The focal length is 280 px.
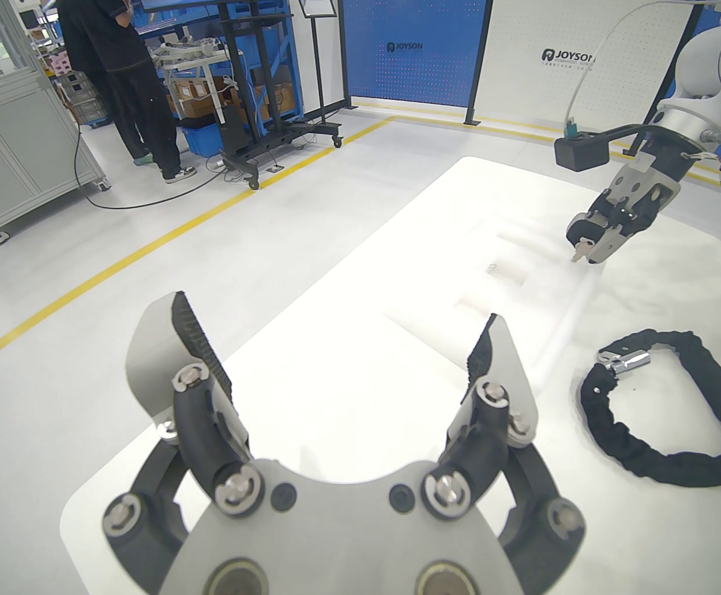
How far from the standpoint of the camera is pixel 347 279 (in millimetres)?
427

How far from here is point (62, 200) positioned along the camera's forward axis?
6.711 feet

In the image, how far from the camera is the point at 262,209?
5.786 ft

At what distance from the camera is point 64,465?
0.742 meters

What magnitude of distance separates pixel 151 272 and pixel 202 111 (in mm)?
1789

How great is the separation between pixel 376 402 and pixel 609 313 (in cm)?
36.6

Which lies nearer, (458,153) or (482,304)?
(482,304)

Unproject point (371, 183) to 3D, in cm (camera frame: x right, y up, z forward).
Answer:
(8.0, 80.5, 197.3)

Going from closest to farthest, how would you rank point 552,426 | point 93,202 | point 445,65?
point 552,426 → point 93,202 → point 445,65

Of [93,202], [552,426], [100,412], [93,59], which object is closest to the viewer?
[552,426]

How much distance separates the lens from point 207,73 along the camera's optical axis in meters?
1.945

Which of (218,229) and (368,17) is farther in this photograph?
(368,17)

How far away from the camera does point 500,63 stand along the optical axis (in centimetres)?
240.9

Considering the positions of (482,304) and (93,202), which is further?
(93,202)

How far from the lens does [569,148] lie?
0.298m

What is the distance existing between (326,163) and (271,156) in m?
0.544

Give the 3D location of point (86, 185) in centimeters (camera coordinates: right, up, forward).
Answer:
(-241.1, 99.5, 218.6)

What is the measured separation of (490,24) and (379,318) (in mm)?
3195

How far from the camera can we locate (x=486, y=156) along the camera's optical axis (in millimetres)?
2265

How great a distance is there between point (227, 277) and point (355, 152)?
1686 millimetres

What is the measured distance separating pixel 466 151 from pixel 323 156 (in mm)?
1203

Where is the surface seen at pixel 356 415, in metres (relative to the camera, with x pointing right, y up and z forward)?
(-0.004, -0.125, 0.288)

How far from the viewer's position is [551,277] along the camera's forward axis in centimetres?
39.2
